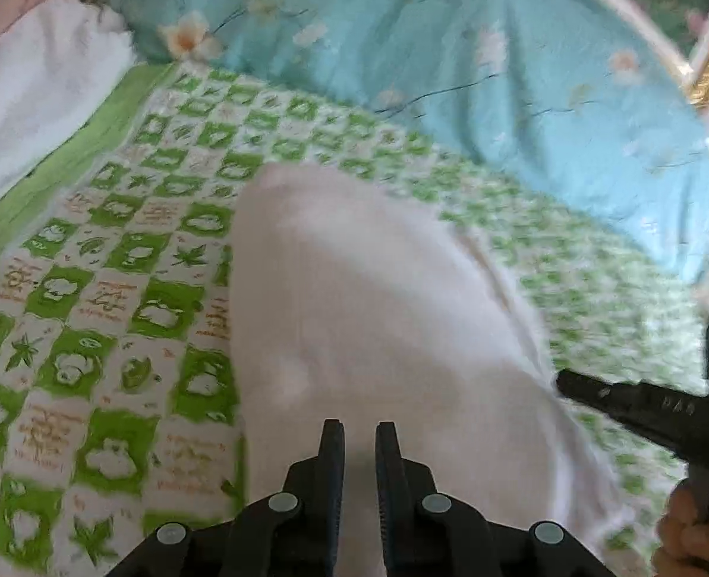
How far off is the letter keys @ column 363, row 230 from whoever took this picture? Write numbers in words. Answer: not in this picture
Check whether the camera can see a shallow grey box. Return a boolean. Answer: false
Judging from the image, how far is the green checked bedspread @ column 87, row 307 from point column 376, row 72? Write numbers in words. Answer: forty-five centimetres
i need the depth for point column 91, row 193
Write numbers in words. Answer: twenty-five centimetres
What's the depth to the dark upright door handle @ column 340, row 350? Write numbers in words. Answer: not in this picture
